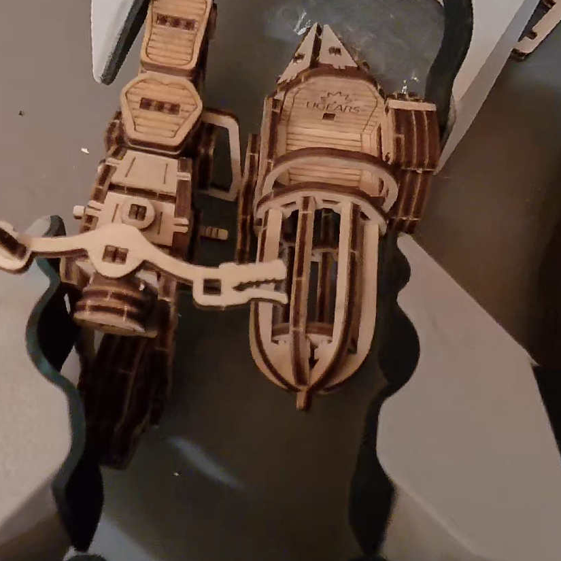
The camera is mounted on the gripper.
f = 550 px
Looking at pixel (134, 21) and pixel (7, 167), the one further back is pixel (7, 167).
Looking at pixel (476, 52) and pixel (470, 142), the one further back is pixel (470, 142).
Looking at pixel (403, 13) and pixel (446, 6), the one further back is pixel (403, 13).
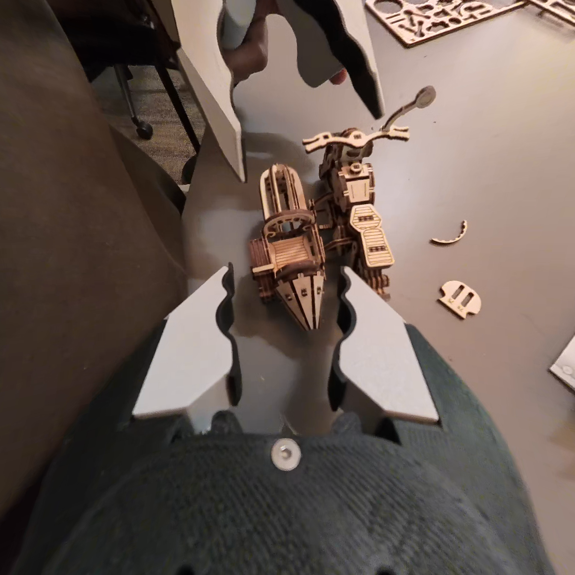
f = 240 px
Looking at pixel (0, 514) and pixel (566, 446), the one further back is pixel (566, 446).
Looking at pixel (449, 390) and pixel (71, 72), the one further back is pixel (71, 72).
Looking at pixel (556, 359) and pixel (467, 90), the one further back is pixel (467, 90).
